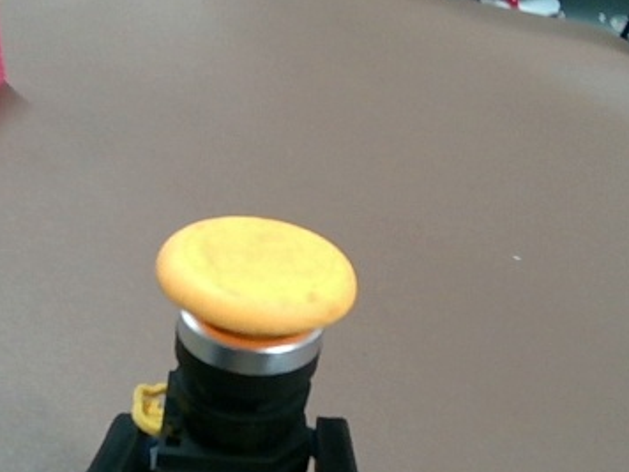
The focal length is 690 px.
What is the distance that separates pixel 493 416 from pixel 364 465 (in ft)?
0.19

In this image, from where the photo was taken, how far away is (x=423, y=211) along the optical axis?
360 mm

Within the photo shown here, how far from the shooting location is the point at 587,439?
261mm

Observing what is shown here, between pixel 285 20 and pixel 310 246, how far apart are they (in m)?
0.44

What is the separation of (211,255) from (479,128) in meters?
0.34

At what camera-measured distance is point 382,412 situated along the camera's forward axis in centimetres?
25.8

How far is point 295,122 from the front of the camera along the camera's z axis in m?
0.42

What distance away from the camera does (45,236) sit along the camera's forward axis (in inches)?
12.22

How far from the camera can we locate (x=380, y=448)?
0.808 ft

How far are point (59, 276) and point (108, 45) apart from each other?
9.43 inches

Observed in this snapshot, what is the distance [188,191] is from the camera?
35.1 centimetres

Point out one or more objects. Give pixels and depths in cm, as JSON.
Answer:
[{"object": "button", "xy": [255, 278], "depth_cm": 12.0}]

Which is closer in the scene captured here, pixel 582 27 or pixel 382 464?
pixel 382 464

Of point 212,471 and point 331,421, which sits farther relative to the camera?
point 331,421

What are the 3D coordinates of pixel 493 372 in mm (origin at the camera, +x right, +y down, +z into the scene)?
(72, 55, 281)

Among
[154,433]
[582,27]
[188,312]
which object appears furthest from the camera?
[582,27]

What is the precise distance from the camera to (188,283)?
4.62 inches

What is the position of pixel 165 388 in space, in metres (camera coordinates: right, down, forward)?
(-0.033, 0.033, 0.149)
